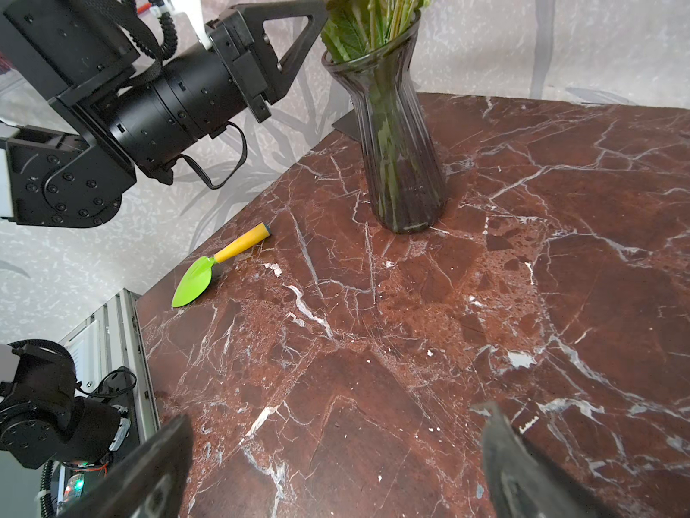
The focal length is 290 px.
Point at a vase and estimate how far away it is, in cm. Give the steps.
Position in the image: (403, 171)
Edge pixels: (375, 50), (433, 223)
Apparent size = √((433 − 375)² + (223 − 50)²) = 182 px
Actual size ≈ 20.4 cm
Distance from the camera = focal length × actual size ÷ apparent size = 290 × 20.4 ÷ 182 = 32.5 cm
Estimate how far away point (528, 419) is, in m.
0.235
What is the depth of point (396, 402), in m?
0.281
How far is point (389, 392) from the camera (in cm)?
28.9
